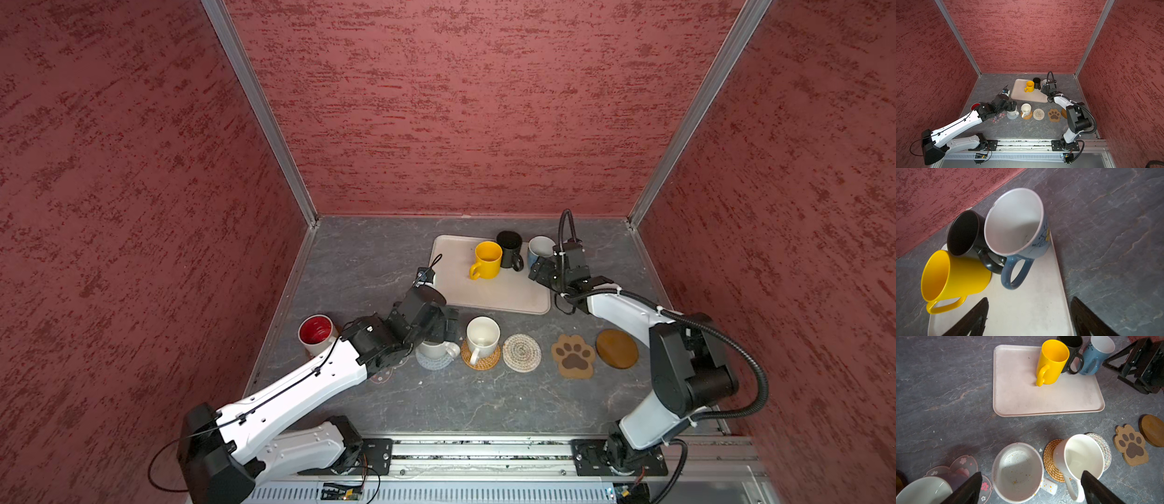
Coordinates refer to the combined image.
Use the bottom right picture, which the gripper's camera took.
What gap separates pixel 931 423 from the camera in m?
0.277

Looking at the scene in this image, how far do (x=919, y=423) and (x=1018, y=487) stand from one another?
11.87 inches

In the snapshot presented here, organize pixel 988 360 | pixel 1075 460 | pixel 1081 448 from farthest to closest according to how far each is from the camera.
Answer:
pixel 988 360, pixel 1075 460, pixel 1081 448

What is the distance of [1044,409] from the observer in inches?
12.94

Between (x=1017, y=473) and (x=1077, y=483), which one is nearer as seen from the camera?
(x=1077, y=483)

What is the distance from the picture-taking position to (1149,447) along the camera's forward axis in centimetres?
33.7

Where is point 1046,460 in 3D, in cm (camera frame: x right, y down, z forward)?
(4.6, 10.6, 28.0)

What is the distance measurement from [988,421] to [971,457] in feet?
0.312

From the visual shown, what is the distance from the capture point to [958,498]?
0.067 metres

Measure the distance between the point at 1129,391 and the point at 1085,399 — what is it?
21.7 cm

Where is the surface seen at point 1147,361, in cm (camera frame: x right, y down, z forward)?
(23.0, -10.6, 19.2)

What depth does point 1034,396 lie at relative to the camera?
34.0 centimetres

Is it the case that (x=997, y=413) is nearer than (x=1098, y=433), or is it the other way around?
(x=997, y=413)

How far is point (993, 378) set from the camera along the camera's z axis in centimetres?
34.4

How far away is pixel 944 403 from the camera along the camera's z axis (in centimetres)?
29.8

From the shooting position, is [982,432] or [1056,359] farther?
[1056,359]

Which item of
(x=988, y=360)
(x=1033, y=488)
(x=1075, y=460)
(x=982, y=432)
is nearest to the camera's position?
(x=1033, y=488)

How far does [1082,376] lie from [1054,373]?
6.44 inches

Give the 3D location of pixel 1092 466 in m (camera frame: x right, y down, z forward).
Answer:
(0.132, 0.091, 0.211)

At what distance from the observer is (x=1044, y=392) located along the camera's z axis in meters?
0.349

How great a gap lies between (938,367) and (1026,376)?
0.287 metres

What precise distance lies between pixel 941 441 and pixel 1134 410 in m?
0.648

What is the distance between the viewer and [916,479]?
236 mm
